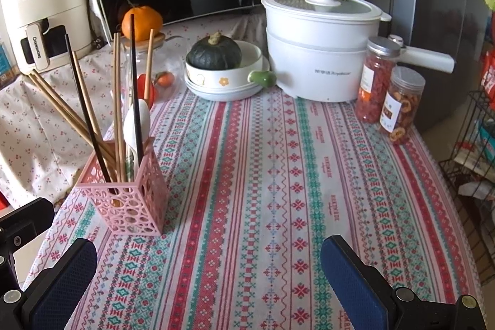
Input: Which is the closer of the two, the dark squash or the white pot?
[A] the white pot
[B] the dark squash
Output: A
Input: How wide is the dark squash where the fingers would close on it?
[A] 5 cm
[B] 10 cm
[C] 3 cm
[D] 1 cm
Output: B
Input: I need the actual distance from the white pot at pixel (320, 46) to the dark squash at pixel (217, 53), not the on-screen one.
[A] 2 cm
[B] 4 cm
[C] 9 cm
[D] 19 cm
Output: D
